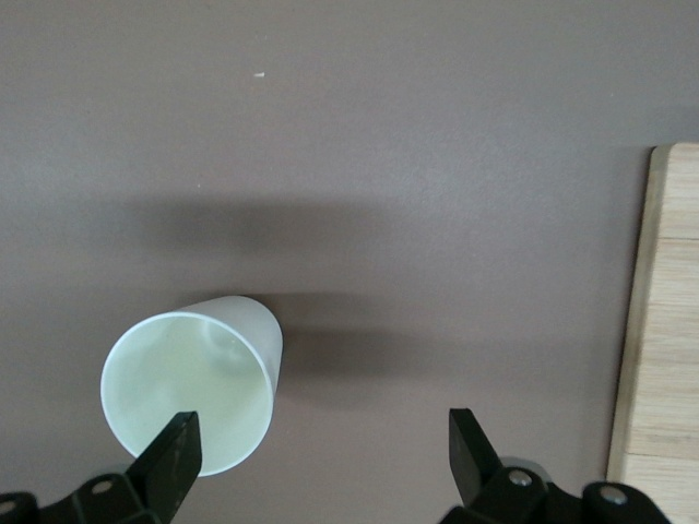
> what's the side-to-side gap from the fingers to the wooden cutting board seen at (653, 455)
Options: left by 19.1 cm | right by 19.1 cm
right by 19.1 cm
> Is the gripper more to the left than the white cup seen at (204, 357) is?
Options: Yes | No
No
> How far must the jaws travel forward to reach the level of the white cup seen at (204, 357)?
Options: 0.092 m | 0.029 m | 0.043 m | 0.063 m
0.092 m
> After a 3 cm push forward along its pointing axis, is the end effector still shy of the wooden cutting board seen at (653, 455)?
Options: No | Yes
Yes
